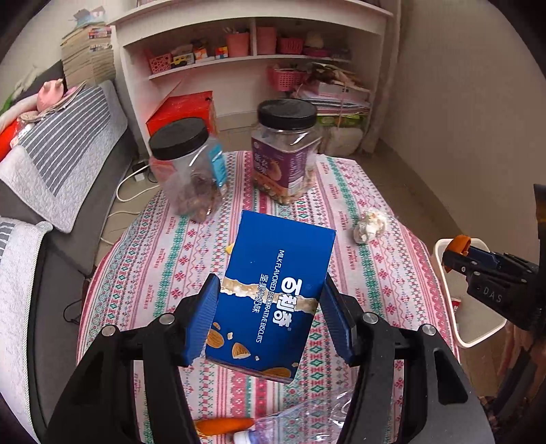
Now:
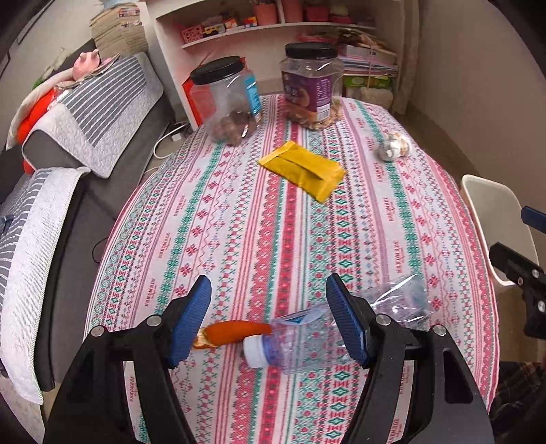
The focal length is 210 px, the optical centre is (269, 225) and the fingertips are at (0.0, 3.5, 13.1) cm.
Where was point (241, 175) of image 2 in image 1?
[209, 267]
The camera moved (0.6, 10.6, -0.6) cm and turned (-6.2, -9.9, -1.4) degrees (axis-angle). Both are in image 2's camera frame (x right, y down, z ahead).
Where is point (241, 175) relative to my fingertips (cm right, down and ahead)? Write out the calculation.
Same point in image 1: (209, 267)
Lens distortion: small
With the camera's turn undone = (209, 267) rotated by (6.2, 9.9, 1.4) degrees = (247, 242)
Disparity in y = 242 − 175 = 67 px
Pixels from centre = 242 − 225 = 17 px
Depth = (focal length × move down − pixels from centre × move ahead) ÷ disparity = (210 × 10.6 − 17 × (-0.6)) ÷ 67 = (2226 − (-10.2)) ÷ 67 = 2236.2 ÷ 67 = 33.4 cm
Right of the camera ≈ -4.5 cm
Down from the camera ≈ -8.2 cm
Offset = (right, down, depth) − fingertips = (-4.5, -8.2, 33.4) − (0.0, 3.5, 13.1) = (-4.5, -11.7, 20.3) cm
Would the fingertips close on that exact spot? no
